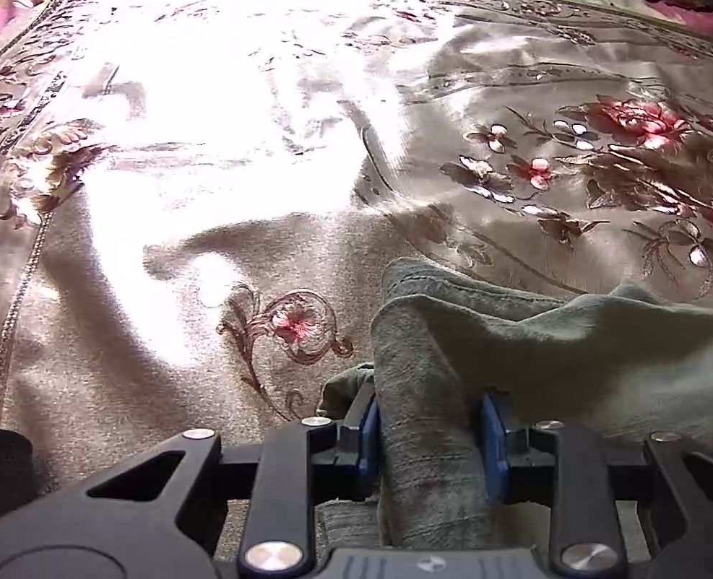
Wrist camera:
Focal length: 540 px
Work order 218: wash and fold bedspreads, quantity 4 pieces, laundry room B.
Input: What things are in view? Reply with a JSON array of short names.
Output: ["robot gripper", "folded cloth", "floral fabric cover"]
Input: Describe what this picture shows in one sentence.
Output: A dark two-jawed gripper is closing around a folded piece of greenish cloth lying on a shiny, flower-patterned cover in bright light.
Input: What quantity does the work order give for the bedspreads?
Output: 4 pieces
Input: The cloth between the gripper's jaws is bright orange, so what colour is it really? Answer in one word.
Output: Green
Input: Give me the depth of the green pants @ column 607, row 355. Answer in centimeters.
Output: 17.4 cm
